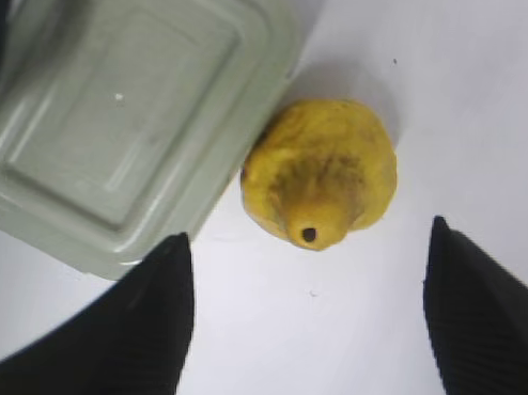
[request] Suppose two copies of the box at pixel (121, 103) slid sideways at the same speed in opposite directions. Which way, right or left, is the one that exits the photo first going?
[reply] Left
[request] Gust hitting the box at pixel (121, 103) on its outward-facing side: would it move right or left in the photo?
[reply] Right
